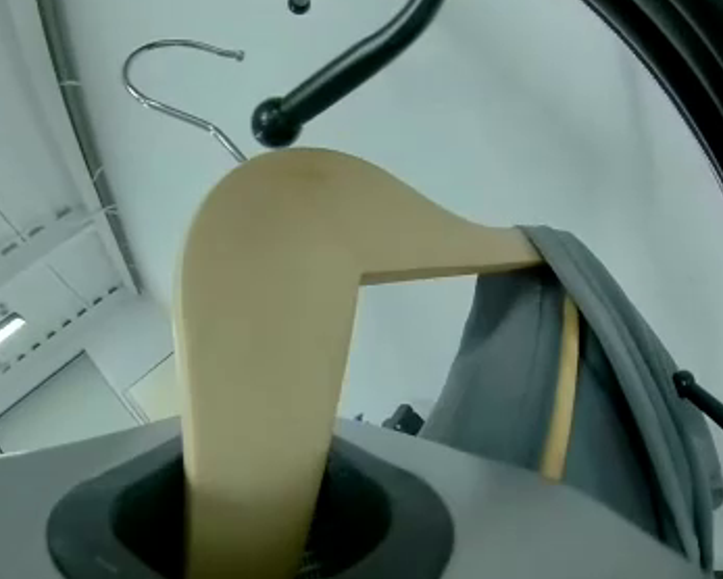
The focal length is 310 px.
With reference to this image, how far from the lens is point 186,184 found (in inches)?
34.98

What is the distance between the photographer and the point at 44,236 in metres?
1.421

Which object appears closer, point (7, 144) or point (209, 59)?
point (209, 59)

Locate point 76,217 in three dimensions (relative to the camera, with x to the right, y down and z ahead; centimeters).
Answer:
(-197.2, -48.2, 156.4)

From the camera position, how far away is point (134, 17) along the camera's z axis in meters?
0.465

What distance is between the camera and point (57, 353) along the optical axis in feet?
8.431

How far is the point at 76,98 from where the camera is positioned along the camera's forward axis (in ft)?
3.042

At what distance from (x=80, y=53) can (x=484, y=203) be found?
147.5 centimetres

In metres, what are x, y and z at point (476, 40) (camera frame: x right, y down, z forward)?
(0.140, -0.252, 0.286)

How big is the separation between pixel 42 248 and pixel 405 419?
2397 millimetres

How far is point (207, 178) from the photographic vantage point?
2.583 feet

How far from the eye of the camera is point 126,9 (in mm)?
454

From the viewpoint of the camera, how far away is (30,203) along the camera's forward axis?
118.3 centimetres

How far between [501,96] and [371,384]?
79.6cm

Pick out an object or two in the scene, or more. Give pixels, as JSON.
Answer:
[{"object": "garment", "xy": [609, 388]}]

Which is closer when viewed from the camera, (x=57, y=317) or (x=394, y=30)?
(x=394, y=30)

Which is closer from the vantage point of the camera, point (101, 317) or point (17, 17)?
point (17, 17)

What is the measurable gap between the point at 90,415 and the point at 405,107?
4.197 meters
